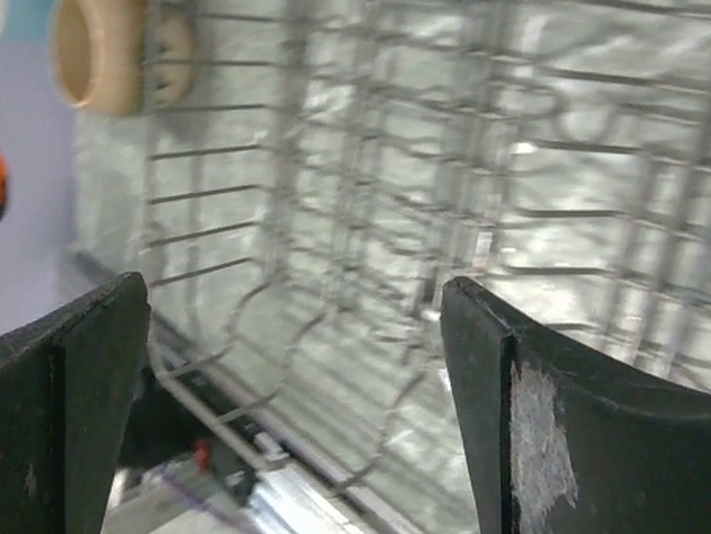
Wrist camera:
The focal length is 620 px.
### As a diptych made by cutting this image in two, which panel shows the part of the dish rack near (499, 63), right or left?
right

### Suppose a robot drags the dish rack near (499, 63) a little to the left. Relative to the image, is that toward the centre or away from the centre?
toward the centre

